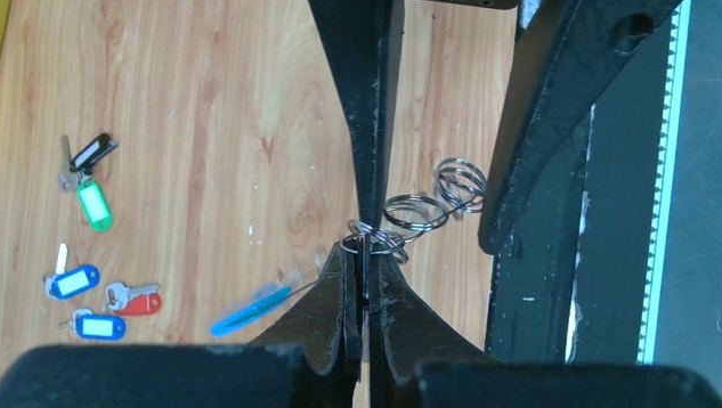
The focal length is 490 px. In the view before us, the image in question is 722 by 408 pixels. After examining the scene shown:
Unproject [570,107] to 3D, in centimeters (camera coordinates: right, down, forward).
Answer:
(5.0, -2.3, 11.6)

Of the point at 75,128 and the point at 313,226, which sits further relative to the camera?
the point at 75,128

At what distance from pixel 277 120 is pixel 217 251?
12.9cm

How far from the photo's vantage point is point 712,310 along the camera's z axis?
38.4 cm

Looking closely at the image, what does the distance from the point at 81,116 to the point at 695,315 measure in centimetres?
55.8

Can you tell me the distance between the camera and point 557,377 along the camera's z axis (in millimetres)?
34

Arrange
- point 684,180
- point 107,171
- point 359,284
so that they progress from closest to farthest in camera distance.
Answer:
1. point 359,284
2. point 684,180
3. point 107,171

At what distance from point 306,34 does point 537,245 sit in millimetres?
267

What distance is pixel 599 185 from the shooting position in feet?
1.289

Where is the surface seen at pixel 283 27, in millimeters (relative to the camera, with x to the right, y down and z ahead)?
(-68, -155, 431)

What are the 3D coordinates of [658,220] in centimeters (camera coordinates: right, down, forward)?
(23.8, 1.3, 38.8)

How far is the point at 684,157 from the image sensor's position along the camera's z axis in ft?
1.261

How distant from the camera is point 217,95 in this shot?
0.441 meters

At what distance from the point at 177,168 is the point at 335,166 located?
146 mm

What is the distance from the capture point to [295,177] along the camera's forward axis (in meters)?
0.432

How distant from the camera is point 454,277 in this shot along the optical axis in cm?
41.5

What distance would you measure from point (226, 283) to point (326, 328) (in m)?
0.376

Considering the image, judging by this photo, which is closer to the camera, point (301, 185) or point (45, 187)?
point (301, 185)

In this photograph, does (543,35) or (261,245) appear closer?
(543,35)

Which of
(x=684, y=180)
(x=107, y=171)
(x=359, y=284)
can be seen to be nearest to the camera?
(x=359, y=284)

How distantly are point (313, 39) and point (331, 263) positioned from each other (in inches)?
13.37

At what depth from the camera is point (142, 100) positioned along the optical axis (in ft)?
1.478

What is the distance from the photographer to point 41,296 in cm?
46.8
